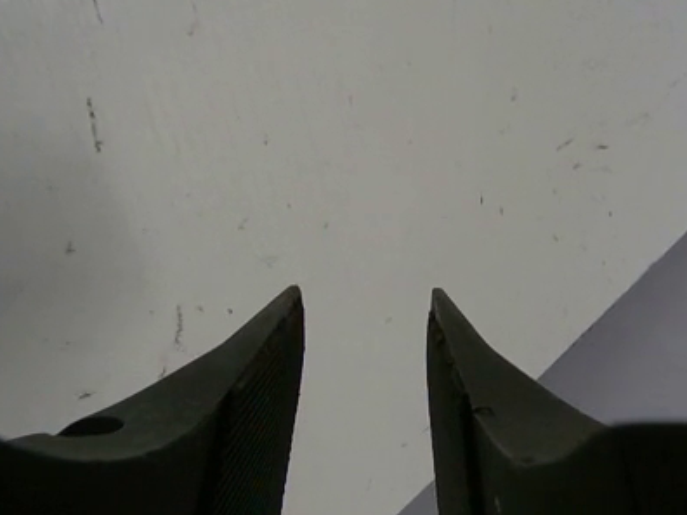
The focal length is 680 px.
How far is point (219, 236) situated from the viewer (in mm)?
235

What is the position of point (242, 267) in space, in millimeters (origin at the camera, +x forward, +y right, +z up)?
(249, -36, -4)

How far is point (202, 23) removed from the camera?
0.641ft

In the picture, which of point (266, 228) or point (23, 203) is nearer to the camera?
point (23, 203)

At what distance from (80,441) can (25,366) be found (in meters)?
0.158

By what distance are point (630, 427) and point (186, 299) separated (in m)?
0.217

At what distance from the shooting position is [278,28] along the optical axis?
0.698 feet

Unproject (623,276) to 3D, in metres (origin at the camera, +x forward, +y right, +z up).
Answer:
(0.500, 0.212, -0.015)

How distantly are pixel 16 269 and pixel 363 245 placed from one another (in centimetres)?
13.5

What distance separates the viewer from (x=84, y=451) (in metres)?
0.063

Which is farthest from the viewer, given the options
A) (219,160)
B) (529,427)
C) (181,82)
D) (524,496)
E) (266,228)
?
(266,228)

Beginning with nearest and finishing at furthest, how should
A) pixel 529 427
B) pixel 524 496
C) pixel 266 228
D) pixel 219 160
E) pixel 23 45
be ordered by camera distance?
pixel 524 496 → pixel 529 427 → pixel 23 45 → pixel 219 160 → pixel 266 228

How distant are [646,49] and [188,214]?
28.7cm

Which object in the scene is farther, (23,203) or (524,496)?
(23,203)

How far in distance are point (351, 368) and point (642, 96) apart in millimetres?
242

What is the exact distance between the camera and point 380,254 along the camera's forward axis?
0.297m

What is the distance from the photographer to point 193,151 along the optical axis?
8.41 inches

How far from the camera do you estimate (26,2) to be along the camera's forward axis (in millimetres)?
165

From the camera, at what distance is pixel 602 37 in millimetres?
336

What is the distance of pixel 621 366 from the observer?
0.537 m

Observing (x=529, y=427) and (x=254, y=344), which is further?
(x=254, y=344)

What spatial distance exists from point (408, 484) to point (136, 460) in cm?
38.4

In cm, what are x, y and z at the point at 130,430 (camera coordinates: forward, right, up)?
(7.4, -2.2, -1.8)
